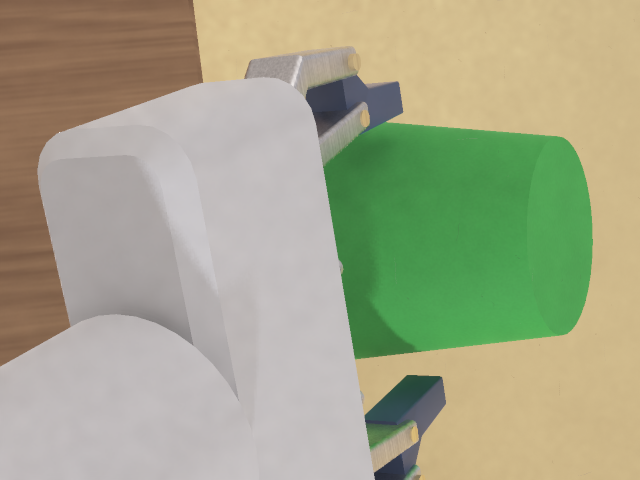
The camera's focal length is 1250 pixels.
Compute the depth of the cup seen at (x=459, y=237) in camera coordinates. (in meters) -> Close to 0.339 metres.
Is the distance from the camera to the surface at (x=622, y=344) greater than the distance to the surface at (x=552, y=149)? -> yep
Can you tell me whether the surface at (x=562, y=38) or the surface at (x=349, y=170) is closer to the camera? -> Pretty sure it's the surface at (x=349, y=170).
Could you figure out which of the surface at (x=398, y=124) and the surface at (x=204, y=71) is farther away? -> It would be the surface at (x=204, y=71).
Give me the depth of the surface at (x=549, y=83). (in meters) -> I'd estimate 1.260 metres.
